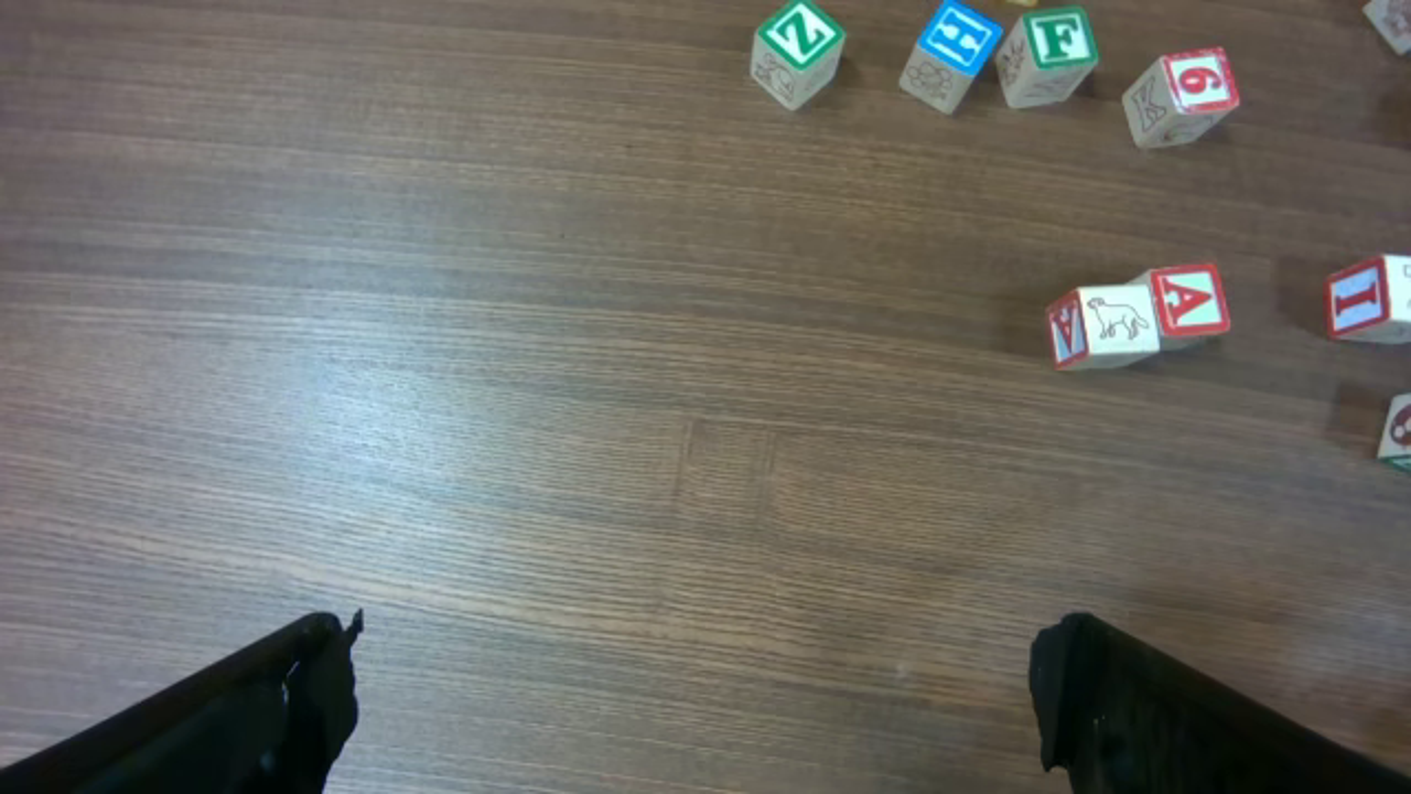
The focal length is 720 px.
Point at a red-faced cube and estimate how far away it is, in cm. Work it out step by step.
Location: (1370, 287)
Endpoints: (1368, 261), (1368, 340)
Apparent size = 340 - 261 = 79 px
Actual size ≈ 3.4 cm
Distance = focal length × actual size / apparent size = 720 × 3.4 / 79 = 31.0 cm
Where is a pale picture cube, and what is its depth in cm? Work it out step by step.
Location: (962, 34)
Endpoints: (919, 38), (978, 73)
Apparent size = √((978 - 919)² + (73 - 38)²) = 69 px
Actual size ≈ 3.1 cm
Distance = focal length × actual size / apparent size = 720 × 3.1 / 69 = 32.3 cm
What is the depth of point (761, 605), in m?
0.300
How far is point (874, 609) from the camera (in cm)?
29.9
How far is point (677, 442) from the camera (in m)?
0.314
